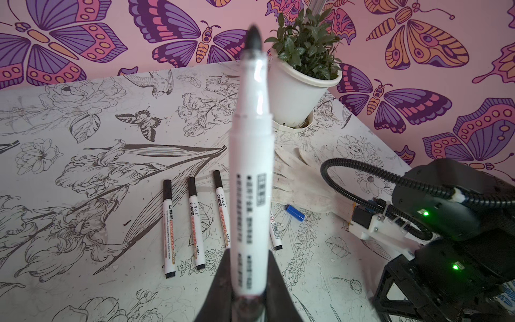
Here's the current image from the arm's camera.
- How far off is the uncapped white pen at column 252, row 156 from whoever took this picture, in millimetres? A rough figure will do. Leave out the unit.
= 48
- The uncapped white pen at column 252, row 156: how wide, in millimetres? A rough figure will do. Leave out the unit.
= 13
- Please tell me how long the uncapped white pen at column 252, row 156 is. Use millimetres. A rough figure will do. Leave out the unit.
= 81
